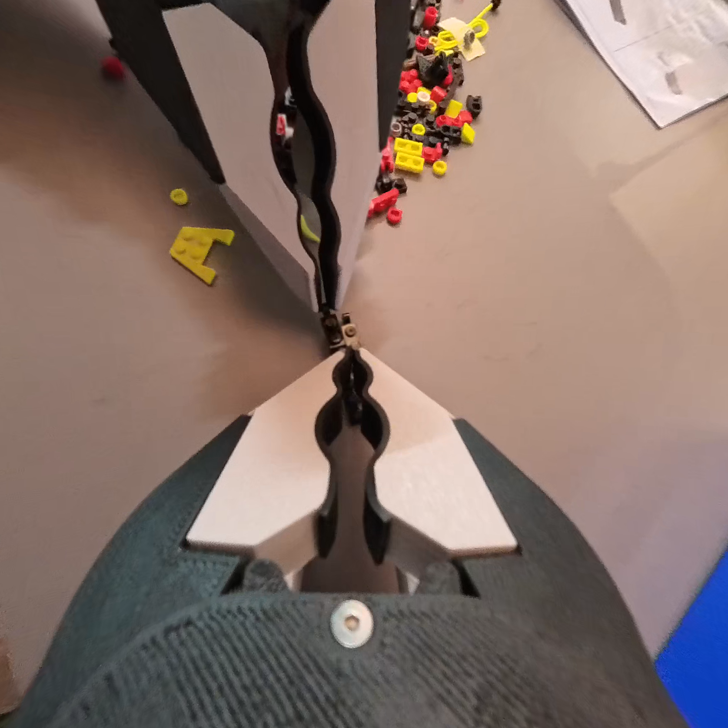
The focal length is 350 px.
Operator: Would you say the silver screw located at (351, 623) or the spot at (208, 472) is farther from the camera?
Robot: The spot at (208, 472)
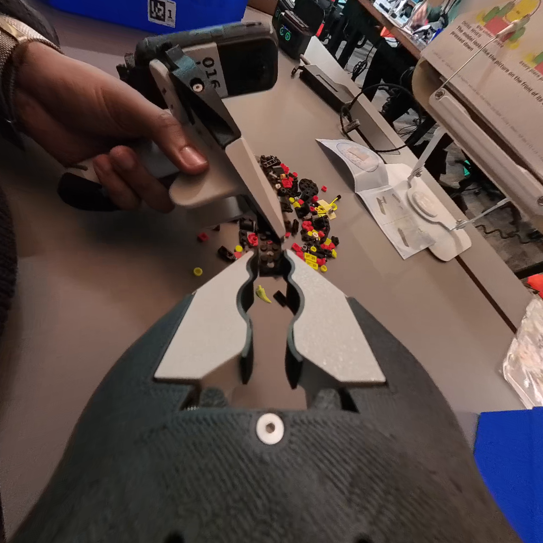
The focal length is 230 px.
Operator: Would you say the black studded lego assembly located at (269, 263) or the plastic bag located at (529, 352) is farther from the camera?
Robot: The plastic bag
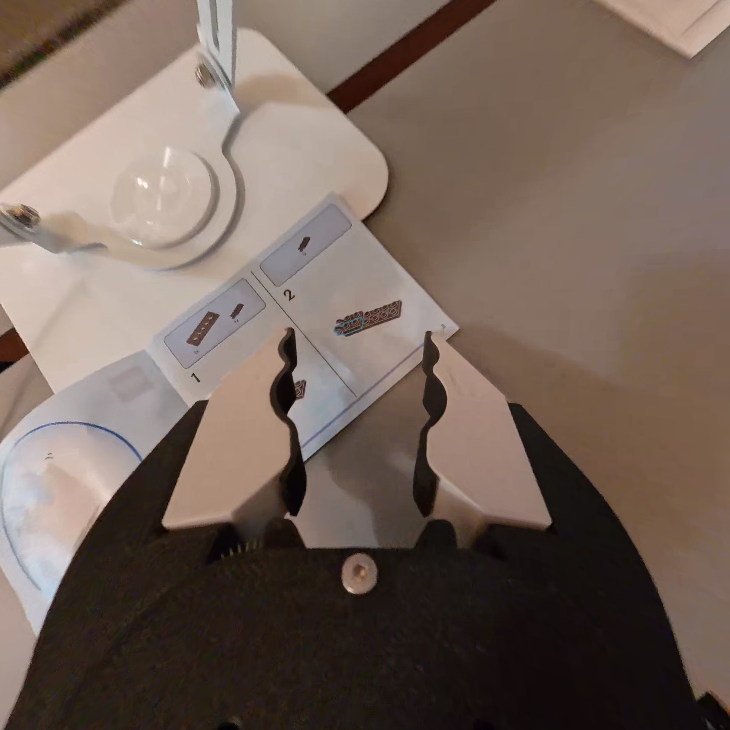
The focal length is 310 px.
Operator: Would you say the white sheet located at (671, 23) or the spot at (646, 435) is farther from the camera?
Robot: The white sheet located at (671, 23)
